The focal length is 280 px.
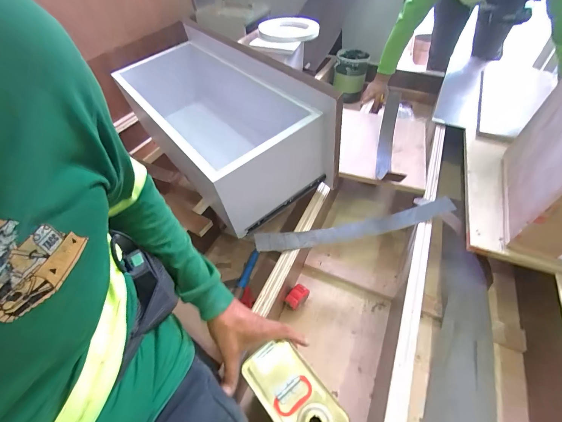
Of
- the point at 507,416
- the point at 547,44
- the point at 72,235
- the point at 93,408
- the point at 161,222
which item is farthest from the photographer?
the point at 547,44

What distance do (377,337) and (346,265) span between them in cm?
20.5

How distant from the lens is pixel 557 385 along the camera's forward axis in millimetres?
582

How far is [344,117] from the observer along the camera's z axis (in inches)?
43.07

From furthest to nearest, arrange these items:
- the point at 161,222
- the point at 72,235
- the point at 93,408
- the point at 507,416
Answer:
the point at 507,416 > the point at 161,222 > the point at 93,408 > the point at 72,235

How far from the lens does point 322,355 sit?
669mm

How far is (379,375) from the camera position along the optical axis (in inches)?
24.95

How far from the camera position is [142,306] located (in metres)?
0.358

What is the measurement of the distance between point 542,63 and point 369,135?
105.3 cm

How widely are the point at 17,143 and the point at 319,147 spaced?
2.049 feet

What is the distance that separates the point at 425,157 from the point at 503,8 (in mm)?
639

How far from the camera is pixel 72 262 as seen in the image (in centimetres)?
21.1

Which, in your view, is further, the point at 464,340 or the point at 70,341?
the point at 464,340

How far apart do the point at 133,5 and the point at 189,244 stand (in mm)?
1470

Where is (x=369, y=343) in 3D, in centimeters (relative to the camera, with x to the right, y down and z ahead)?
(21.9, 32.6, 68.4)

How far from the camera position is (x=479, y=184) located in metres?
0.817

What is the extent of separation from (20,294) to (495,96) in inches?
85.82

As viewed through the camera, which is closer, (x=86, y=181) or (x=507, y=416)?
(x=86, y=181)

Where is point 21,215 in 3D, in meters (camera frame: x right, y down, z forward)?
(-0.163, 0.003, 0.174)

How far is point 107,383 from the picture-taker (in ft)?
0.893

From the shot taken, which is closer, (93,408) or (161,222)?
(93,408)

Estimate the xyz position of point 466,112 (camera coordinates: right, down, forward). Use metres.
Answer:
(0.783, -0.415, 1.163)

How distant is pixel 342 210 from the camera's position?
3.315 feet
